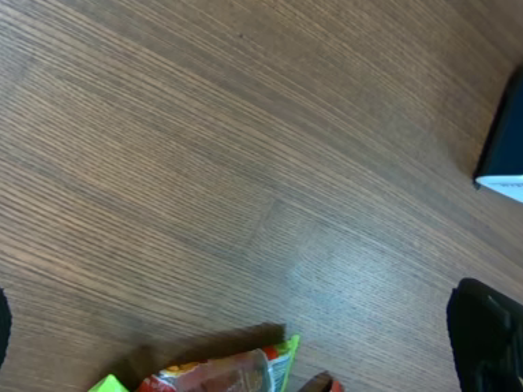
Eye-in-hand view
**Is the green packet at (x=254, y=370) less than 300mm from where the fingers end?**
yes

